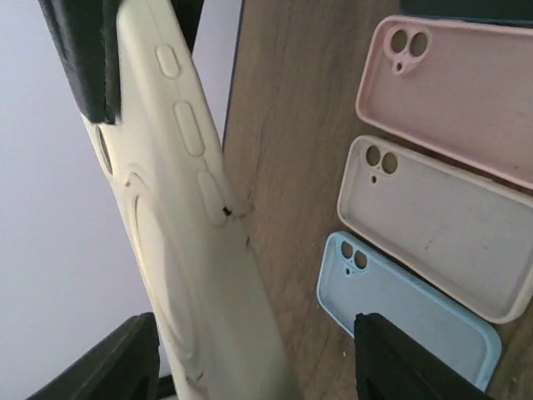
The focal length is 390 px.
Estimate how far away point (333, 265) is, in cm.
34.8
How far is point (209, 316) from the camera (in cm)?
7.5
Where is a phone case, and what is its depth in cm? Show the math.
Pixel: (359, 281)
Endpoints: (322, 266), (490, 375)
Size in the image = sqrt((490 - 322)^2 + (375 - 266)^2) = 200 px
Real size ≈ 15.2 cm
Distance from the camera = focal length * real size / size in the image = 390 * 15.2 / 200 = 29.6 cm
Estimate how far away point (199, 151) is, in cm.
7.4
